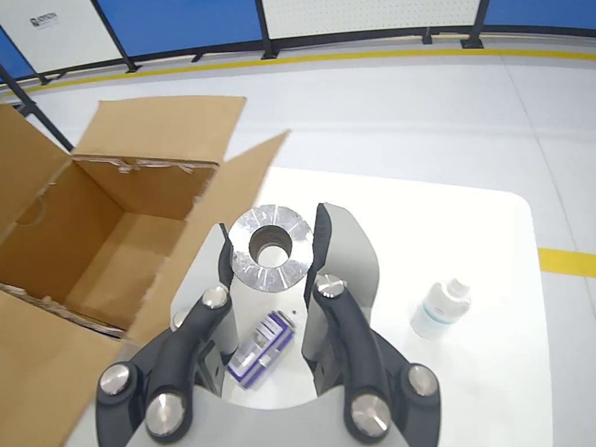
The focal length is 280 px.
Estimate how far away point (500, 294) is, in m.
0.355
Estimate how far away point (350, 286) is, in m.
0.090
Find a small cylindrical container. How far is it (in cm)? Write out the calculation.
Position in the image: (261, 350)
Edges: (234, 378), (289, 317)
Size in the image = sqrt((289 - 234)^2 + (378 - 317)^2) = 82 px
Actual size: about 9.4 cm
Distance = focal length * actual size / size in the image = 280 * 9.4 / 82 = 32.1 cm
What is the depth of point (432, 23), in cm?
187.8
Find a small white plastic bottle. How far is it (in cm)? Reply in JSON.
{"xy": [441, 309], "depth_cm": 28.1}
